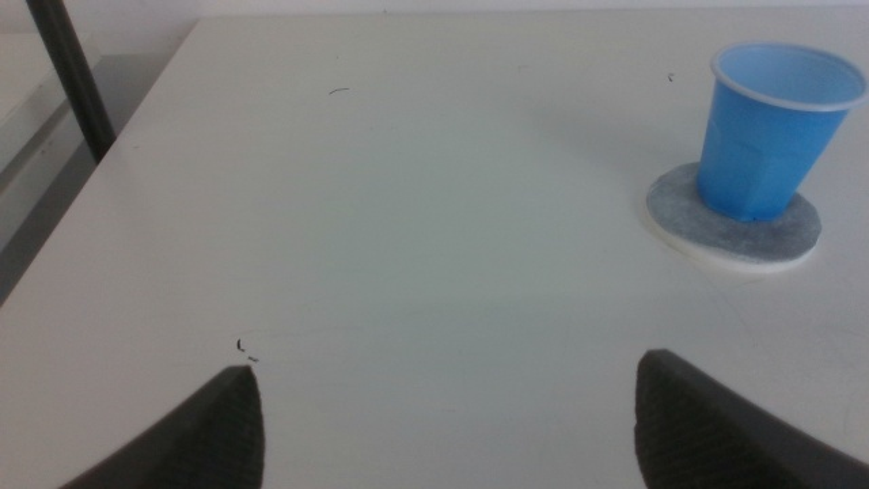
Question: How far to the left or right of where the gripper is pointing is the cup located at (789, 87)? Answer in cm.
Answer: 18 to the right

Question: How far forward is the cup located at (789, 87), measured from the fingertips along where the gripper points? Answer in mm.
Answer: 217

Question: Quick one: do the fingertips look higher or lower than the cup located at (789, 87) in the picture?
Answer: lower

